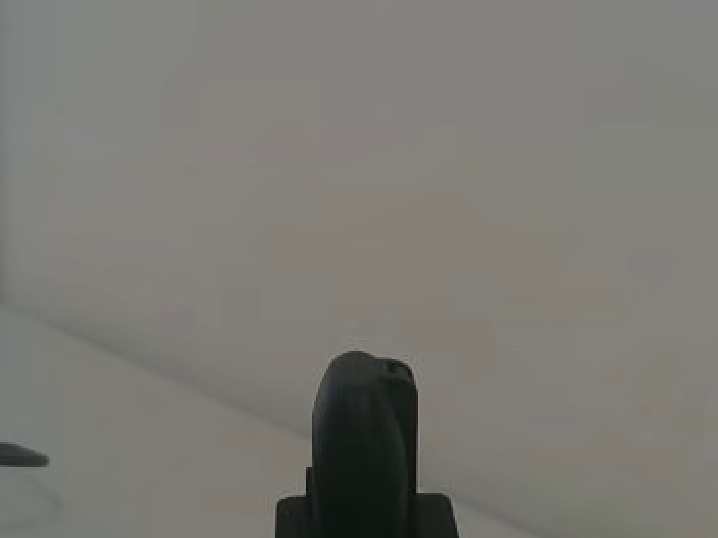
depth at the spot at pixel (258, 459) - 16.4 in.
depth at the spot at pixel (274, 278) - 19.3 in.
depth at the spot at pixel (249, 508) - 14.3 in.
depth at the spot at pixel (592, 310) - 14.9 in.
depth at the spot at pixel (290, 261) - 19.0 in.
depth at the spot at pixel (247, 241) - 19.6 in.
